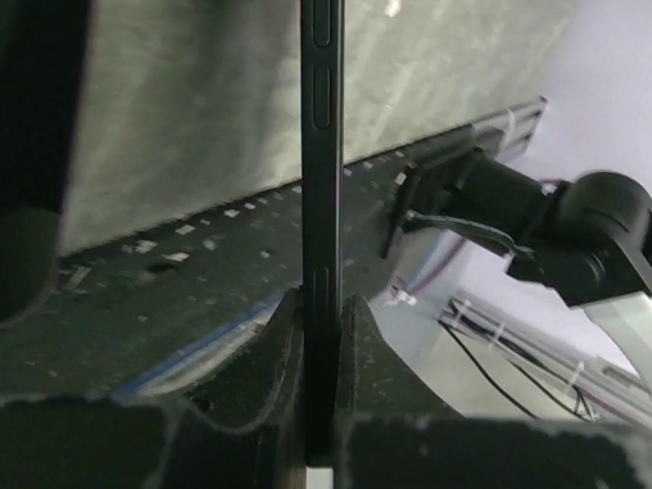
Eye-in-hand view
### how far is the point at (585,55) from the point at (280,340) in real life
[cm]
approx. 61.9 centimetres

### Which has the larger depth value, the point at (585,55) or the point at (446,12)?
the point at (585,55)

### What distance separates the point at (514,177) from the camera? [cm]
approx. 38.8 centimetres

